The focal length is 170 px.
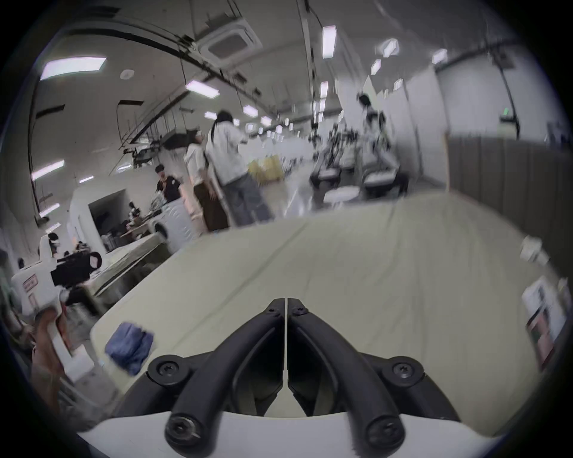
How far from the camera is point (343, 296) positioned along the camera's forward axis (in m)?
0.398

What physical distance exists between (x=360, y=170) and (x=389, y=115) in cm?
162.8

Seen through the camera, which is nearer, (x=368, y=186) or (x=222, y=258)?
(x=222, y=258)

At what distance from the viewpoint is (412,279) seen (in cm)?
35.6

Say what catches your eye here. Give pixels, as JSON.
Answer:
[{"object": "blue shirt", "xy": [129, 347]}]

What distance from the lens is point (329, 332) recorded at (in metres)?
0.070

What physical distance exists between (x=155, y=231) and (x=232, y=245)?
2.444 meters

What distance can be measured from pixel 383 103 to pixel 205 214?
14.440ft

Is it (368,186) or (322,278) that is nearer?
(322,278)

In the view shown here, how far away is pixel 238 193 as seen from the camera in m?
1.864

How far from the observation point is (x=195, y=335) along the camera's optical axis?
0.371 meters

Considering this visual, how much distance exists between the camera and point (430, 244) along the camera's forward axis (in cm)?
43.4

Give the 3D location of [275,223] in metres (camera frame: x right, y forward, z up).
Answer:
(-0.070, 1.075, 0.039)

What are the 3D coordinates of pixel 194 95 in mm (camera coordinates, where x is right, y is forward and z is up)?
(-3844, 4902, 5567)

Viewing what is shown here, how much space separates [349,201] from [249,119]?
7.843 m

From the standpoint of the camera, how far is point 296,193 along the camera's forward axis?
413.9cm

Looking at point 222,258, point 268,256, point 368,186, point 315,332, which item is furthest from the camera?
point 368,186

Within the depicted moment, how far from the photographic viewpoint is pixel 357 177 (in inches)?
152.31
